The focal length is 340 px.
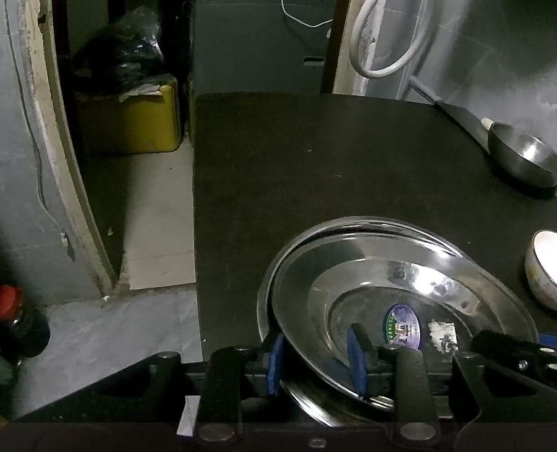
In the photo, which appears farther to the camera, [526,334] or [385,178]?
[385,178]

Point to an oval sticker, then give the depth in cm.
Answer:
(402, 327), 18.4 cm

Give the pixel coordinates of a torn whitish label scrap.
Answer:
(442,334)

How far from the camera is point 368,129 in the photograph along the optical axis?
1.425 ft

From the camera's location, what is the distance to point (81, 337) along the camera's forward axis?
948 mm

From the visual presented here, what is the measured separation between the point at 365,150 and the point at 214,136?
178 mm

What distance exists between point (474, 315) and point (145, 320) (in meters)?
1.039

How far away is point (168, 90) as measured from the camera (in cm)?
145.3

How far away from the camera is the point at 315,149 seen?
0.379 meters

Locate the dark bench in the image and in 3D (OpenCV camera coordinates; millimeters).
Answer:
(314,155), at (38, -78, 370)

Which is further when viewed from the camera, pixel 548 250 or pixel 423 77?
pixel 423 77

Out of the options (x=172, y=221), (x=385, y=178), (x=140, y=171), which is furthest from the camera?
(x=140, y=171)

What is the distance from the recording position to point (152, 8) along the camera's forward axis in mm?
1432

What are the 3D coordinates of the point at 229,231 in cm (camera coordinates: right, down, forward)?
(-3.9, 0.4, 27.1)

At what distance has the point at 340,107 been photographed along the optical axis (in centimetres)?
48.0

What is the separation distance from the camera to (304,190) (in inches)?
12.63

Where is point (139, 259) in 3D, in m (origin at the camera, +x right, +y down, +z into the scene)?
(-0.518, 0.118, 1.196)

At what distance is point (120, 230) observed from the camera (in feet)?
4.229

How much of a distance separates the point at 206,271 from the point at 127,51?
60.99 inches

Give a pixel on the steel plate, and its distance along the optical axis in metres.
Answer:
[406, 288], 0.205 metres

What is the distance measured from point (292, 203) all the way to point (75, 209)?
0.779 meters
